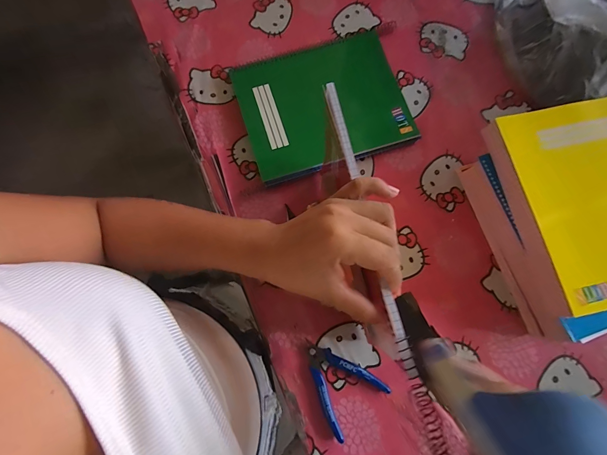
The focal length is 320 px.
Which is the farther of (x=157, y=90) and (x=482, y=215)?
(x=157, y=90)

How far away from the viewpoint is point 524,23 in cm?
51.0

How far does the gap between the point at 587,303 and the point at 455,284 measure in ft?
0.452

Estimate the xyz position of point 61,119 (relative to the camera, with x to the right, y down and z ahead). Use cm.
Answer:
(-131.9, -58.6, 172.6)

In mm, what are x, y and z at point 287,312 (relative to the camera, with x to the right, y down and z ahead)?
(-22, 117, 435)

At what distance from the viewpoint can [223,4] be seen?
0.565 metres

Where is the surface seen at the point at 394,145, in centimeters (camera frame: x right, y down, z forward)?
(14.1, -12.6, 49.2)

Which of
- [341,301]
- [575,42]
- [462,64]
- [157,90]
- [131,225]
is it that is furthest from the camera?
[157,90]

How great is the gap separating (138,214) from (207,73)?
0.334 meters

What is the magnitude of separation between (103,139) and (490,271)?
6.670 ft

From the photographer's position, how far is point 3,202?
23.0 centimetres

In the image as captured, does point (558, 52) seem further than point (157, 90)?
No

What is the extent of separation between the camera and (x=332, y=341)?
42.8 cm

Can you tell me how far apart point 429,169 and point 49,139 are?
203.6 cm

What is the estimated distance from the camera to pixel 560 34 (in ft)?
1.520

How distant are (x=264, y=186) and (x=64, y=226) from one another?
258 mm

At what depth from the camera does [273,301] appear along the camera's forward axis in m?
0.437

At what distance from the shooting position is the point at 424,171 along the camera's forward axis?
487 mm

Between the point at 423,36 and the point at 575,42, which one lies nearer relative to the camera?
the point at 575,42

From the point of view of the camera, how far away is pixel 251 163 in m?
0.490

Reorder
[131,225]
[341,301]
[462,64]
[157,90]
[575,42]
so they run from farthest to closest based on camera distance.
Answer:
[157,90] → [462,64] → [575,42] → [131,225] → [341,301]

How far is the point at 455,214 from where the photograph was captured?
0.471 m

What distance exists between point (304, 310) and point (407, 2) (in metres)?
0.563
